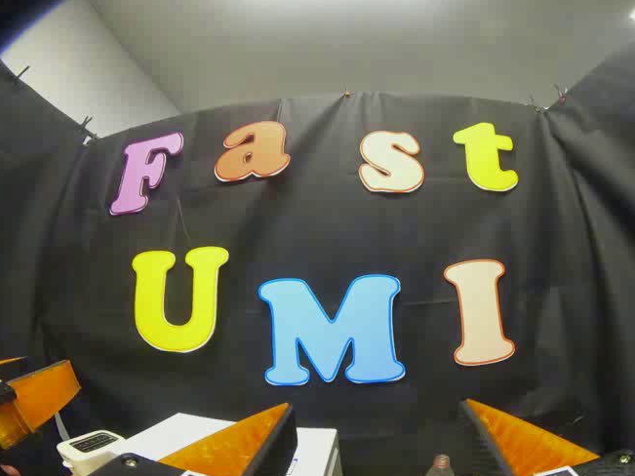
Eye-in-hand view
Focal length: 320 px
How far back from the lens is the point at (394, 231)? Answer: about 763 mm
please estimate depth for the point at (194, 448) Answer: about 89 mm
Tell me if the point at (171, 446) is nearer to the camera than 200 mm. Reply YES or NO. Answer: NO
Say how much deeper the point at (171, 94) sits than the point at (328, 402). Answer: about 1447 mm
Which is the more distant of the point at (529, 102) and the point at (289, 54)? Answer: the point at (289, 54)
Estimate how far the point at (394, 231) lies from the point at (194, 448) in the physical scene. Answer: about 726 mm
